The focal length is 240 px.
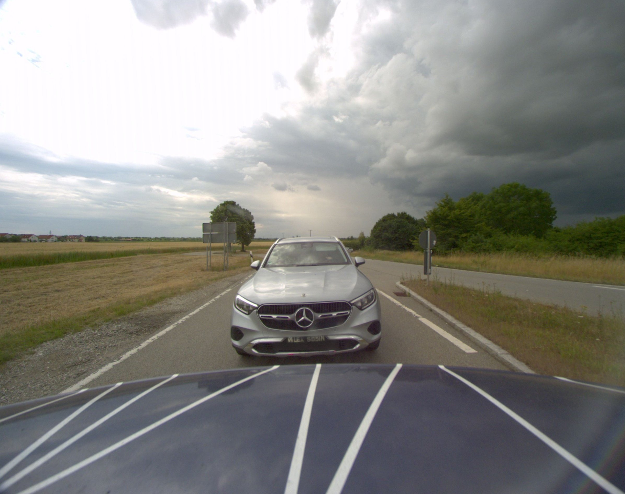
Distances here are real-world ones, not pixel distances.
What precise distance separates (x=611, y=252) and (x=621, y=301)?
1572 cm

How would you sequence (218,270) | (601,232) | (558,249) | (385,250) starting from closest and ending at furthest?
(218,270)
(601,232)
(558,249)
(385,250)

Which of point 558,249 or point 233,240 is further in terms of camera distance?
point 558,249

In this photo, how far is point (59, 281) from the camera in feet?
37.3

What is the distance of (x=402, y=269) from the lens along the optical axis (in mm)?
14211

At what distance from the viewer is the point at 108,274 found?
1372 cm

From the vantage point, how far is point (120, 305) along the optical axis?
275 inches

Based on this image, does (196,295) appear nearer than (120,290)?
Yes

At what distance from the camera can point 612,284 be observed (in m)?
9.19

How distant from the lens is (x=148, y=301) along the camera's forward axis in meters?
7.48

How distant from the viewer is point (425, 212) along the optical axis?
81.2 ft

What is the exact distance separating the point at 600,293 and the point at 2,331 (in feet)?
51.5

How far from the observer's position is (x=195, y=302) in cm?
698

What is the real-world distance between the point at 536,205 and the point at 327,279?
28964 mm

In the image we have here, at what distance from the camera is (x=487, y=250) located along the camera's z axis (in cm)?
2035

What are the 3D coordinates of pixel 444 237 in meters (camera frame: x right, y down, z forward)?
(13.60, -0.91, 24.02)

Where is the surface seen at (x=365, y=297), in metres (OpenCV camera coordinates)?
(0.66, 0.63, 2.96)

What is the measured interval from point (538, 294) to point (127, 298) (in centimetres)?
1291

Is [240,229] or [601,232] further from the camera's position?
[240,229]

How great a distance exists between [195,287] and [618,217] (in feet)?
91.3

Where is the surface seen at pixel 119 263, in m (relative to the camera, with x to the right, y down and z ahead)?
(-15.74, 1.38, 20.02)

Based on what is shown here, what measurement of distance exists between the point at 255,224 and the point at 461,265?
37.8 metres

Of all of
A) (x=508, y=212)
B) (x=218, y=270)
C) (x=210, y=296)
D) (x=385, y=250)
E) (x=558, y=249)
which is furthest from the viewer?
(x=385, y=250)
